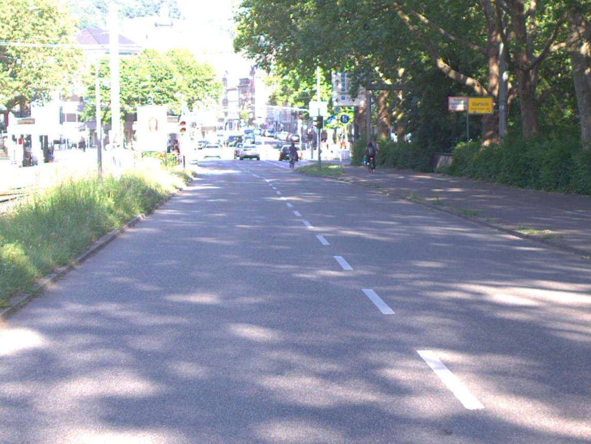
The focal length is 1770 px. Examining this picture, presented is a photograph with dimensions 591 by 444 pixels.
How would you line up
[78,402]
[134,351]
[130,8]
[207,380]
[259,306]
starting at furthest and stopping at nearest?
[130,8], [259,306], [134,351], [207,380], [78,402]

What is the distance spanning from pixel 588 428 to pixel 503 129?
6287 centimetres

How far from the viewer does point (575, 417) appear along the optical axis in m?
10.1

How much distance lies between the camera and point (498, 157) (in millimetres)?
68073

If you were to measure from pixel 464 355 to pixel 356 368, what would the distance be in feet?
3.52

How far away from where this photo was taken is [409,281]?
64.6ft

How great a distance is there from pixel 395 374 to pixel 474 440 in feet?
8.35

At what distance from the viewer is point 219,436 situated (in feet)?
30.5

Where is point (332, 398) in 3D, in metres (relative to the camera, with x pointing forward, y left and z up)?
(10.89, -0.22, -1.07)

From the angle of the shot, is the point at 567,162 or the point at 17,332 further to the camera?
the point at 567,162

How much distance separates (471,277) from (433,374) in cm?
885

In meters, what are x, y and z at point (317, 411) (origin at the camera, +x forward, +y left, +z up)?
(10.30, -0.12, -1.09)

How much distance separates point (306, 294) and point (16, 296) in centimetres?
318

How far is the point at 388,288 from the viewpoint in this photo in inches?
741

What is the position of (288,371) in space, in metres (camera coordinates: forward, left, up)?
(12.10, 0.05, -1.01)

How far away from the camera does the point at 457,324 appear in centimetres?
1518

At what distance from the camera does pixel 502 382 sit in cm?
1160

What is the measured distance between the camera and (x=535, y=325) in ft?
49.9

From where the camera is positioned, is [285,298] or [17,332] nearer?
[17,332]

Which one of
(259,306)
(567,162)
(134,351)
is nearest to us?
(134,351)

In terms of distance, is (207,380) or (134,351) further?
(134,351)

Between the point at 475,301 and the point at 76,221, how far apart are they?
28.3 feet

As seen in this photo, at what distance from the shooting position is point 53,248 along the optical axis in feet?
67.5
